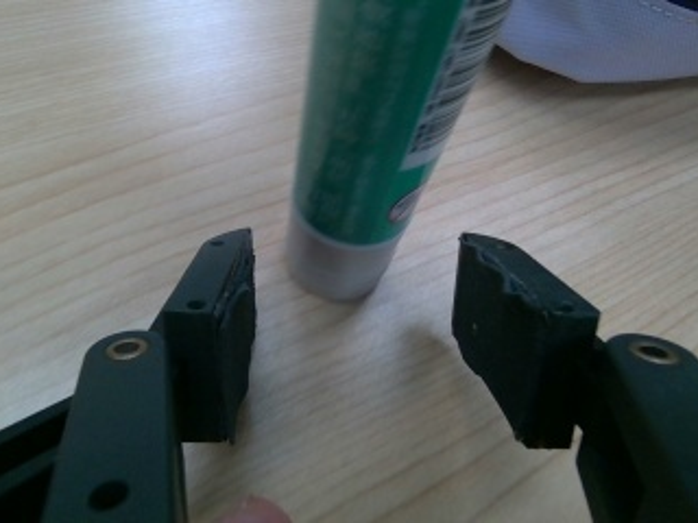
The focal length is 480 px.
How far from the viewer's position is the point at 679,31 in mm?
135

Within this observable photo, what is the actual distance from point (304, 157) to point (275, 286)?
4.0cm

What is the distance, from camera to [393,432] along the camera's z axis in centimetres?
10.1

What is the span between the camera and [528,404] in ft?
0.246

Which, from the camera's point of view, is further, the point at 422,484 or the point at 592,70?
the point at 592,70

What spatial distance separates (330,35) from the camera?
6.2 centimetres

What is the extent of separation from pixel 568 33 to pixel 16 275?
6.33 inches

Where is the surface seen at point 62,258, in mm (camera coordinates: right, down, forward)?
(-68, -1, 107)

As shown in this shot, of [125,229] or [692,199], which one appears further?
[692,199]

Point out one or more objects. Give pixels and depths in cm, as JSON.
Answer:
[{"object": "glue stick", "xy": [371, 140], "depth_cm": 7.1}]

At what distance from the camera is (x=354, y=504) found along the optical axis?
0.093 m

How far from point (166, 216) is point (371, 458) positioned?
76mm

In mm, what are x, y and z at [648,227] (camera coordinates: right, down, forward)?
(85, -10, 143)

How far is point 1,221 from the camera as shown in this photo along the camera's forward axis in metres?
0.109

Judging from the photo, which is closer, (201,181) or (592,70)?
(201,181)

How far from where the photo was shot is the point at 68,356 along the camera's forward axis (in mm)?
96

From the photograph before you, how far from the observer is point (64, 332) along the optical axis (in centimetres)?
9.9
